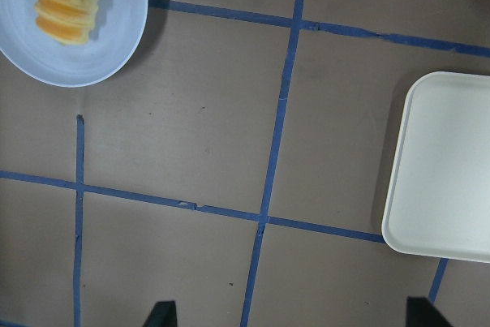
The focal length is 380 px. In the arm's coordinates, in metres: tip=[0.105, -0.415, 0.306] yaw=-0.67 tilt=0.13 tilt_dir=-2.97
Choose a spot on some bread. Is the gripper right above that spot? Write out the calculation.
Bread: pixel (66, 6)
Spot straight below the gripper: (292, 166)
Gap right in the image ≈ -0.235 m
Gap up in the image ≈ 0.182 m
Image right, in the arm's axes = (cos(yaw), sin(yaw)) = (cos(-0.67), sin(-0.67)) = (0.784, -0.621)
Image up, in the arm's axes = (-sin(yaw), cos(yaw)) = (0.621, 0.784)
Move = gap right * image right + gap up * image up = -0.235 * (0.784, -0.621) + 0.182 * (0.621, 0.784) = (-0.071, 0.289) m
Goal = tip + move = (0.105, -0.415) + (-0.071, 0.289) = (0.034, -0.126) m
Distance to move = sqrt((-0.071)^2 + 0.289^2) = 0.298 m
Lined up (within 0.02 m)? 0.298 >= 0.02, so no
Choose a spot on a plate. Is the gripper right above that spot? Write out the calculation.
Plate: pixel (453, 200)
Spot straight below the gripper: (292, 166)
Gap right in the image ≈ 0.193 m
Gap up in the image ≈ -0.044 m
Image right, in the arm's axes = (cos(yaw), sin(yaw)) = (cos(-0.67), sin(-0.67)) = (0.784, -0.621)
Image up, in the arm's axes = (-sin(yaw), cos(yaw)) = (0.621, 0.784)
Move = gap right * image right + gap up * image up = 0.193 * (0.784, -0.621) + (-0.044) * (0.621, 0.784) = (0.124, -0.154) m
Goal = tip + move = (0.105, -0.415) + (0.124, -0.154) = (0.229, -0.569) m
Distance to move = sqrt(0.124^2 + (-0.154)^2) = 0.198 m
Lined up (within 0.02 m)? 0.198 >= 0.02, so no
